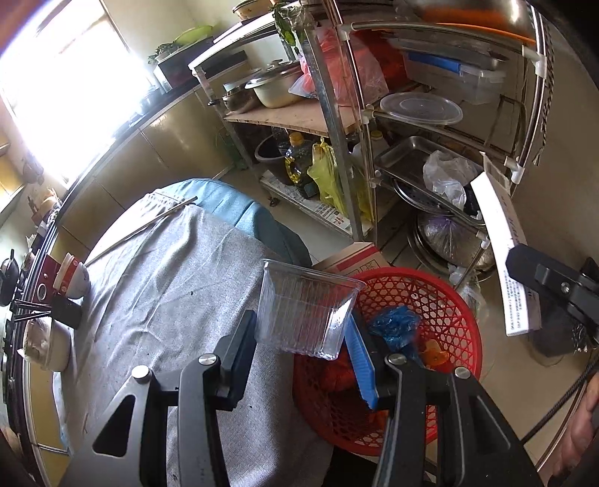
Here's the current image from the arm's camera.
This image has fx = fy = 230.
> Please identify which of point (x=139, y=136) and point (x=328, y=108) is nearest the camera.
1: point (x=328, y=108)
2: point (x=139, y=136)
1
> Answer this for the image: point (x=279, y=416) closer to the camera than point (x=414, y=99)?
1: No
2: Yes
2
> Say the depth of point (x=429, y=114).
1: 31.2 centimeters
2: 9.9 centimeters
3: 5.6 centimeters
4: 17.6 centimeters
1
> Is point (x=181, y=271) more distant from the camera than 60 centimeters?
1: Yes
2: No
2
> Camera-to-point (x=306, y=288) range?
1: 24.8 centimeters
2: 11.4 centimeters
2
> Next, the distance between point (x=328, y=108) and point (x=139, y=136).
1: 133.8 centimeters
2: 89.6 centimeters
1
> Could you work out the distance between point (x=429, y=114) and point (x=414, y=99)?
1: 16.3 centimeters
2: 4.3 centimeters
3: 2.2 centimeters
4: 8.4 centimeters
4
